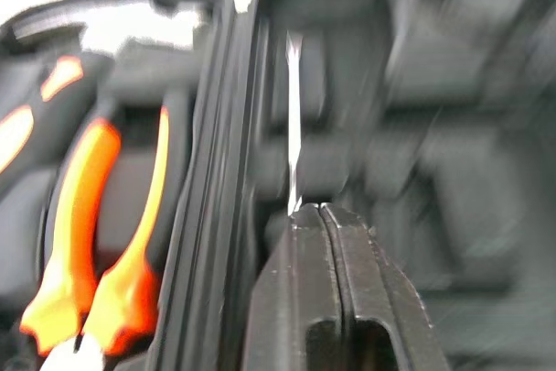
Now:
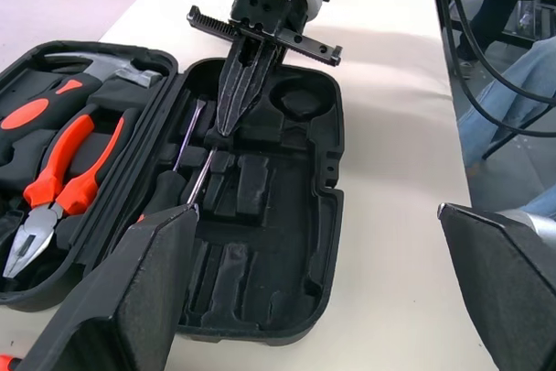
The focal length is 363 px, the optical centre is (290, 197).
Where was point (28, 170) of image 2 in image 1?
[24, 266]
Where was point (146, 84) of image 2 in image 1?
[188, 46]
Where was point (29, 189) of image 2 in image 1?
[31, 312]
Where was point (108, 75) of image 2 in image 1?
[120, 45]
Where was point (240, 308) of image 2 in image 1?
out of view
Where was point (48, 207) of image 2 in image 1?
[73, 349]
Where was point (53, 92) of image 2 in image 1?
[38, 97]
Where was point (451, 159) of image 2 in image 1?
out of view
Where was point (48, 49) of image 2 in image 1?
[19, 25]
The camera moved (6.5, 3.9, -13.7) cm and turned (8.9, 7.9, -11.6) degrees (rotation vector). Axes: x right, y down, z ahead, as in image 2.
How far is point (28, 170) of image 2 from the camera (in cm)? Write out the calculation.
Match in image 1: (24, 266)
Lens distortion: small
Without the rotation = (24, 266) rotated by (-8.9, -7.9, 11.6) degrees = (-90, 269)
Shift in x = -90 - 28 = -118 px
Pixels from centre = -90 - 290 = -380 px
Depth = (focal length × move right - pixels from centre × move ahead) / shift = (363 × 6.5 - (-380) × (-13.7)) / (-118) = (2359.5 - 5206) / (-118) = -2846.5 / (-118) = 24.1 cm
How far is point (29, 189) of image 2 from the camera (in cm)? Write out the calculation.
Match in image 1: (31, 312)
Lens distortion: small
Without the rotation = (31, 312) rotated by (-8.9, -7.9, 11.6) degrees = (-101, 325)
Shift in y = 325 - 189 = 136 px
Pixels from centre = 325 - 197 = 128 px
Depth = (focal length × move down - pixels from centre × move ahead) / shift = (363 × 3.9 - 128 × (-13.7)) / 136 = (1415.7 - (-1753.6)) / 136 = 3169.3 / 136 = 23.3 cm
